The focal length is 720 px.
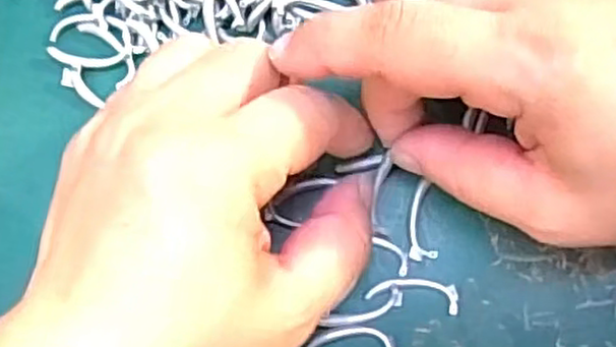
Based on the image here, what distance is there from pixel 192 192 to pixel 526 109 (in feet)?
0.268

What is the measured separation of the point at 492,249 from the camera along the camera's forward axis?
9.23 inches

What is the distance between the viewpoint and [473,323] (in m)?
0.230

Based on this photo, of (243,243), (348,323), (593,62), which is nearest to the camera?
(593,62)

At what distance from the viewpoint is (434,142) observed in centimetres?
21.2

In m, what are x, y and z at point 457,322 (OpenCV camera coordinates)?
(0.048, 0.048, 0.230)

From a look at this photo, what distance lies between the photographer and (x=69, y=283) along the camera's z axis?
7.34 inches

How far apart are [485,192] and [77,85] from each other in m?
0.141

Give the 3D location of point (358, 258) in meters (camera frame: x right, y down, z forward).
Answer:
(0.014, 0.024, 0.205)

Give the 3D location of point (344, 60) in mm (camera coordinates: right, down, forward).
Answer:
(9, -29, 185)

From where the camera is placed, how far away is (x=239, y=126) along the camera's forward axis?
181 millimetres

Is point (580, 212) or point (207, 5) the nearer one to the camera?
point (580, 212)

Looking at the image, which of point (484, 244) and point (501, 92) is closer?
point (501, 92)

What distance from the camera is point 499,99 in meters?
0.172

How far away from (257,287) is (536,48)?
0.294 ft

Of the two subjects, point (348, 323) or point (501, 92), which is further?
point (348, 323)

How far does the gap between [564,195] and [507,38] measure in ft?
0.147

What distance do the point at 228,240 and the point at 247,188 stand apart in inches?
0.54

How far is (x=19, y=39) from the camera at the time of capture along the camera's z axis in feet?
0.843

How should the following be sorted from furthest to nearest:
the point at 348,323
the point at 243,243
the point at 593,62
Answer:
the point at 348,323 > the point at 243,243 > the point at 593,62

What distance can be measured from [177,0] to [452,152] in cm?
10.8

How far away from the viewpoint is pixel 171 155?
175mm

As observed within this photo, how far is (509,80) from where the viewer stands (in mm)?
167
